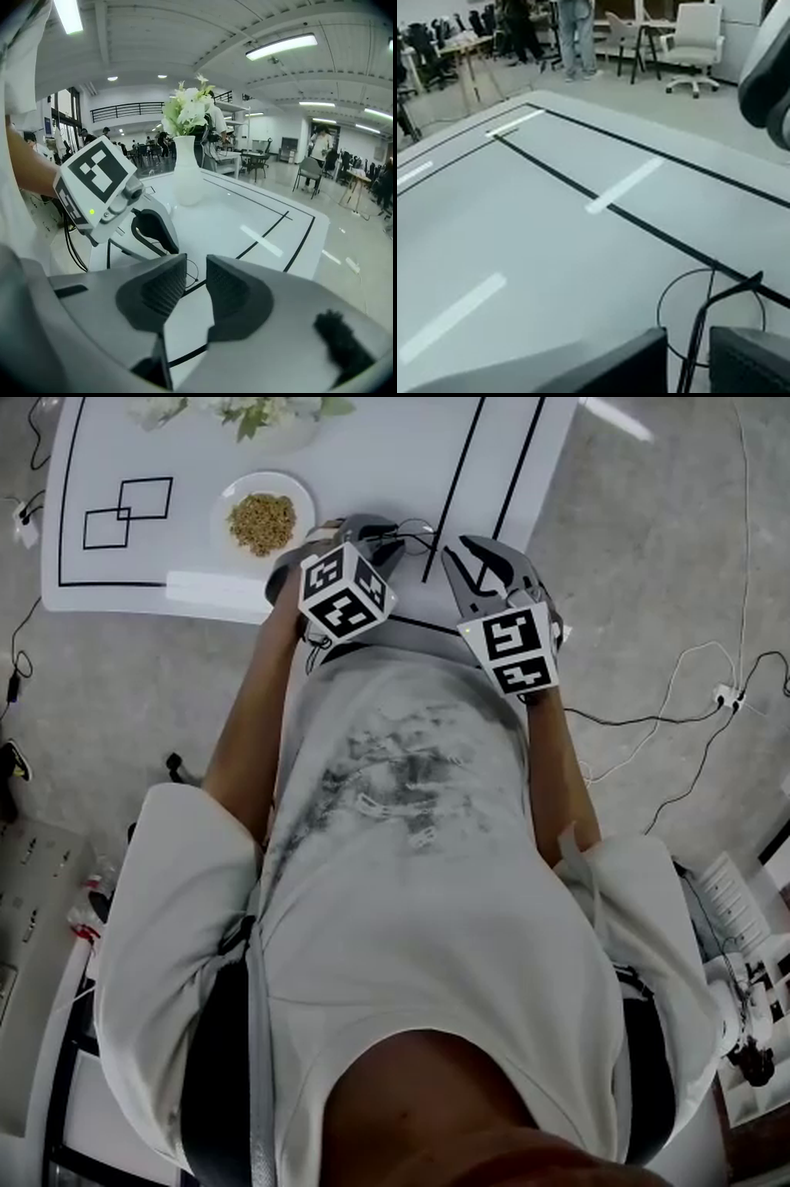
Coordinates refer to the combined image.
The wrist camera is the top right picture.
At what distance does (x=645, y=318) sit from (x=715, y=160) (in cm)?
15.1

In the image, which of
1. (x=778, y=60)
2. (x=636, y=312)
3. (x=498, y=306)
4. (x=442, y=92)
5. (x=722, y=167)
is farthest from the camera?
(x=442, y=92)

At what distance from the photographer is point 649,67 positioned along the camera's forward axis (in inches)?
131.64

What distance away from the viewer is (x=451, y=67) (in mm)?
4719

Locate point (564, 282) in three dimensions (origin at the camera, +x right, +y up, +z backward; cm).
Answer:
(-1.8, -5.0, -16.0)

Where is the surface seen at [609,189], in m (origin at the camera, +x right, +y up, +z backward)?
(0.012, 0.006, -0.215)

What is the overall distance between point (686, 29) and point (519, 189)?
9.431ft

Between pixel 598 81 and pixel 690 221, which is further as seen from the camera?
pixel 598 81

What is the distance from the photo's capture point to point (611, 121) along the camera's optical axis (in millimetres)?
308

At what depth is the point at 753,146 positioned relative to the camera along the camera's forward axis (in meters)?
1.661

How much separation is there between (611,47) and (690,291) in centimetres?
421.1

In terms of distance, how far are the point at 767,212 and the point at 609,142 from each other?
0.165 m

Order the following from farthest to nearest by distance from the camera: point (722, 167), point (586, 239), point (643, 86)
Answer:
point (643, 86) → point (722, 167) → point (586, 239)

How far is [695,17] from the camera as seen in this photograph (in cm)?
228.5

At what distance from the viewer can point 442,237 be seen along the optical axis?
214 millimetres

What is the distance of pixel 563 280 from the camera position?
161 mm

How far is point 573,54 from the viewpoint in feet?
10.394

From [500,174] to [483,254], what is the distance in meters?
0.094

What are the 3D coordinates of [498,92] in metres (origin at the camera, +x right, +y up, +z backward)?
(-1.193, 1.233, -3.278)

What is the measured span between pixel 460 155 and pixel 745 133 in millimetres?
2035

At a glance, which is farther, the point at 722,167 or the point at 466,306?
the point at 722,167

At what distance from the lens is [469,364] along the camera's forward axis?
0.133m

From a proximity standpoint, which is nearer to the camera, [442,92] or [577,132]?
[577,132]
